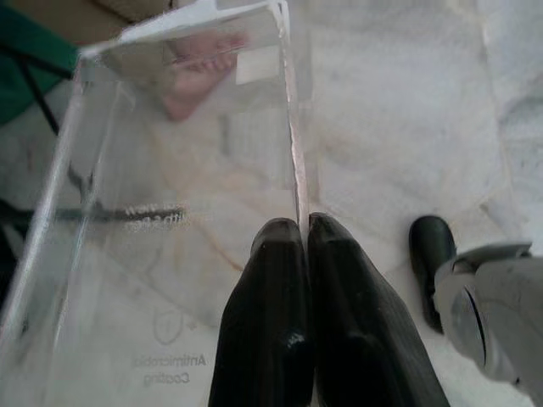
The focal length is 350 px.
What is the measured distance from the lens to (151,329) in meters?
0.12

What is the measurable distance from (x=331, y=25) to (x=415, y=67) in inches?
8.46

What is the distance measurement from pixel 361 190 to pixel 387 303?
0.61 meters

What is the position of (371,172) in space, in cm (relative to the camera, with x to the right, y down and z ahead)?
(18.8, -6.1, 66.1)

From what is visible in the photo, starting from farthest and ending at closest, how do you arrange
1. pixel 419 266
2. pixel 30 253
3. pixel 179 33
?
pixel 419 266 > pixel 179 33 > pixel 30 253

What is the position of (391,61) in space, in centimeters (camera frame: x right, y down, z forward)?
(24.3, -29.4, 70.4)

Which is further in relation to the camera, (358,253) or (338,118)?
(338,118)

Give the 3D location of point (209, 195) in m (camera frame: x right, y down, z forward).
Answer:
(-0.027, -0.004, 0.143)

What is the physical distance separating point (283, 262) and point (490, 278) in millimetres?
262

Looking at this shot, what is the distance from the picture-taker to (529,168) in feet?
1.96

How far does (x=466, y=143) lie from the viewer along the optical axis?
629mm

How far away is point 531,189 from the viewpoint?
1.941 ft

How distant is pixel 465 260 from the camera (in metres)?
0.33

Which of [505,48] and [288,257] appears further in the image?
[505,48]

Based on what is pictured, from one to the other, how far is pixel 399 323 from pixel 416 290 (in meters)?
0.60

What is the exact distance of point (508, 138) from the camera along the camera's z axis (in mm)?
614

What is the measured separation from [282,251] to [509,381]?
0.28 meters

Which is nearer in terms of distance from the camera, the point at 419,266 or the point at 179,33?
the point at 179,33

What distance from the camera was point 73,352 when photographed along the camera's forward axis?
4.63 inches

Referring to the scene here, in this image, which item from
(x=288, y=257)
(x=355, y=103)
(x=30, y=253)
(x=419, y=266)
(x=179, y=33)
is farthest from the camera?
(x=355, y=103)

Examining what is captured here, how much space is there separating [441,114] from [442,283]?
415 millimetres

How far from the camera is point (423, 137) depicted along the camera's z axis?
65.0 centimetres

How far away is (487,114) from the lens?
2.071 feet
